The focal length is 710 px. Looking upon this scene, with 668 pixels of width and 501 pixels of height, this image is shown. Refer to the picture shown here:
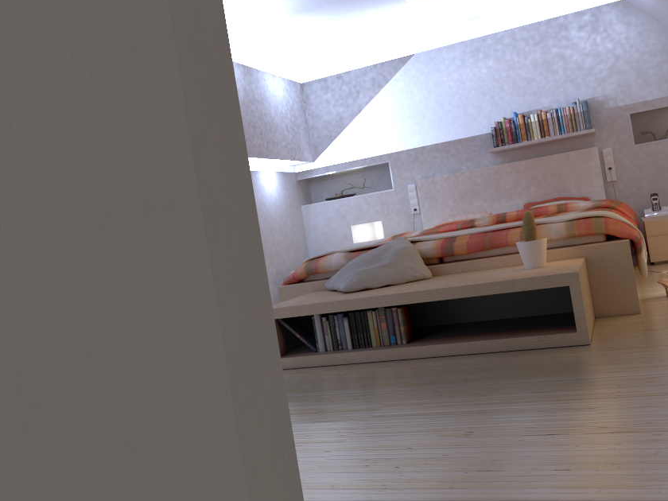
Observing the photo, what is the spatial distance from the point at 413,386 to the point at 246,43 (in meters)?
4.27

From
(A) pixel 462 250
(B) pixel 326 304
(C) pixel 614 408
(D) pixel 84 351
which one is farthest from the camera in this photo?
(A) pixel 462 250

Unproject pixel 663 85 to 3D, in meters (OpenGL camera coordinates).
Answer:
(2.80, 1.41, -6.04)

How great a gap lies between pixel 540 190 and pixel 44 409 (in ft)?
18.2

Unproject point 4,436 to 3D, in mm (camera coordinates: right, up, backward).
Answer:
(-717, -405, -1526)

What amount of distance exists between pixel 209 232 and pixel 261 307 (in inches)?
8.8

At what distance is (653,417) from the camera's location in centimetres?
193

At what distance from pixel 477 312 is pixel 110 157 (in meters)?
2.62

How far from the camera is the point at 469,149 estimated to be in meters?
6.69

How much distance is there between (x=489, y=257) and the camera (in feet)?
12.5

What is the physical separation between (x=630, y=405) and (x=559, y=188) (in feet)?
14.9

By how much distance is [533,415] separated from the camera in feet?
6.91

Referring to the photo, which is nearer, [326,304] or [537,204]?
[326,304]

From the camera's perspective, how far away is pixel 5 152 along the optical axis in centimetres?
146

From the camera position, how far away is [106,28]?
134 centimetres

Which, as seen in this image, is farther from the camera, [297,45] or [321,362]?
[297,45]

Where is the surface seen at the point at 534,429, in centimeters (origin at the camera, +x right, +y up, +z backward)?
(55, -49, -198)

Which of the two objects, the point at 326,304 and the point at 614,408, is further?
the point at 326,304

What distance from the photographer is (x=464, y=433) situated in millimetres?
2043

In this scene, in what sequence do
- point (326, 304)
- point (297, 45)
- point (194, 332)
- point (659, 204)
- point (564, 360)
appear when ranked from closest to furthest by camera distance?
point (194, 332) < point (564, 360) < point (326, 304) < point (659, 204) < point (297, 45)

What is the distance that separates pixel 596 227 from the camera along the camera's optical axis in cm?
358

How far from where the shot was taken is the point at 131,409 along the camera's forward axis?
139 cm

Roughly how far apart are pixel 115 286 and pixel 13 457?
479 millimetres
